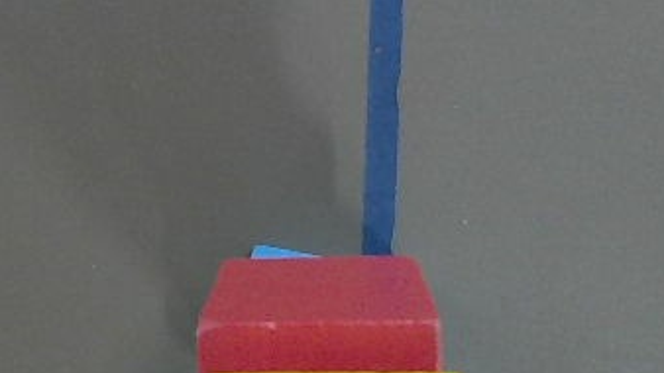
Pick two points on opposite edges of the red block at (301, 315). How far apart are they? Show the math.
Real size ≈ 4.9 cm
Endpoints: (201, 319), (435, 311)
Apparent size = √((435 - 201)² + (319 - 311)²) = 234 px
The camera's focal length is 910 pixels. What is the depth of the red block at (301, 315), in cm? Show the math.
Depth = focal length · real size / apparent size = 910 · 4.9 / 234 = 19.1 cm
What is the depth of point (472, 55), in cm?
27.4
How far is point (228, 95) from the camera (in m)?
0.278
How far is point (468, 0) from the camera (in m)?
0.272
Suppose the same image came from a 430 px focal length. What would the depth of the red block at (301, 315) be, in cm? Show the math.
Depth = focal length · real size / apparent size = 430 · 4.9 / 234 = 9.0 cm
